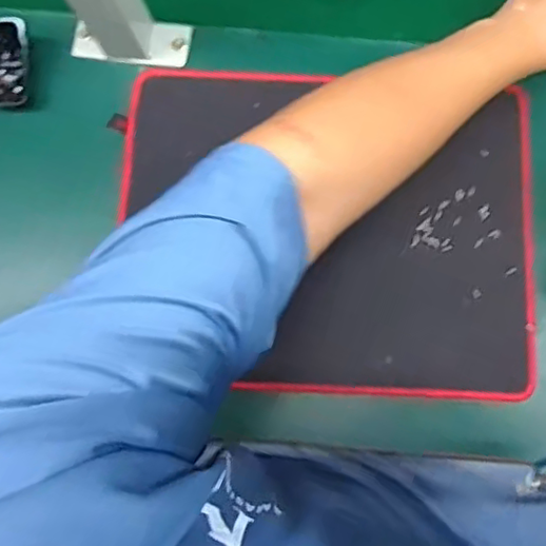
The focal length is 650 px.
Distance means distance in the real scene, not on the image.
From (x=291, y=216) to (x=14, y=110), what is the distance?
1.063 feet

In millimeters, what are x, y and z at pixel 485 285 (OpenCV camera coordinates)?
(175, 10, 520)

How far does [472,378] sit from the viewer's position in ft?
1.67

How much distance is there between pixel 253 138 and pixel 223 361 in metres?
0.14

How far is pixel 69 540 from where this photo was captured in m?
0.24

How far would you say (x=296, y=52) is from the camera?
1.958 ft

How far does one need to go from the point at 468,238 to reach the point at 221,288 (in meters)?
0.27

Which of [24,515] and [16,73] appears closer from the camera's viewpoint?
[24,515]

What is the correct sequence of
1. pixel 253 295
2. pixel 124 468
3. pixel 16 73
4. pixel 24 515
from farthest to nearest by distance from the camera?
pixel 16 73
pixel 253 295
pixel 124 468
pixel 24 515

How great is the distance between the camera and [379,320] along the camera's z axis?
0.52 meters

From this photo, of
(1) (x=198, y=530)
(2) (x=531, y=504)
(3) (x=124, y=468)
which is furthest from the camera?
(2) (x=531, y=504)

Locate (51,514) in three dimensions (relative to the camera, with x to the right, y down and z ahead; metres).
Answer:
(-0.076, 0.083, 0.241)

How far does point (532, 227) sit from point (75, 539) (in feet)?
1.38

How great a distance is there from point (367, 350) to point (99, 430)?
284mm

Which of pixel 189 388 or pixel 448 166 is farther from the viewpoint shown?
pixel 448 166

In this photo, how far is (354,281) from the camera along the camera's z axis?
51.9 cm

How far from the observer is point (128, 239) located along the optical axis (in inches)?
13.76

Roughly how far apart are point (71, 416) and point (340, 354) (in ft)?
0.92

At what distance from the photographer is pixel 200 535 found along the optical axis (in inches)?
11.52

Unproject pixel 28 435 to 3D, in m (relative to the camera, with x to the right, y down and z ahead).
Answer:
(-0.087, 0.058, 0.250)

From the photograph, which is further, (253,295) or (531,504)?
(531,504)

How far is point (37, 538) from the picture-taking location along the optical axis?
234 millimetres

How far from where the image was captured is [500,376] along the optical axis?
50.7cm
